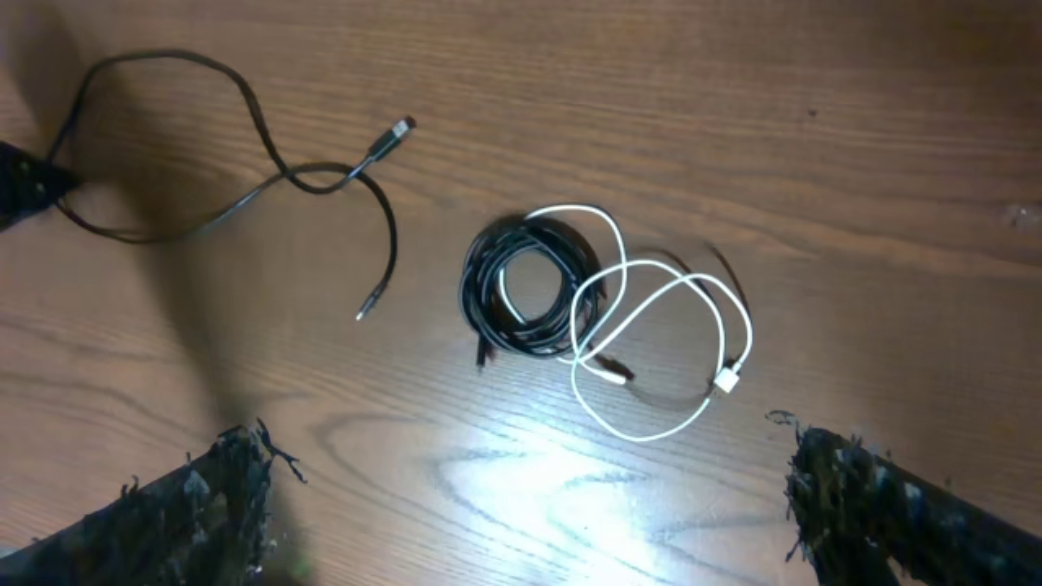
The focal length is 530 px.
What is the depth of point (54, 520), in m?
0.58
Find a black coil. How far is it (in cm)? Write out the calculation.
Location: (538, 336)
Edges: (521, 216), (538, 357)
Apparent size = sqrt((538 - 521)^2 + (357 - 216)^2) = 142 px
True size ≈ 11.0 cm
Distance = focal length * true size / apparent size = 530 * 11.0 / 142 = 41.1 cm
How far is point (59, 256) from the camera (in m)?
0.55
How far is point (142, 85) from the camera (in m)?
0.51
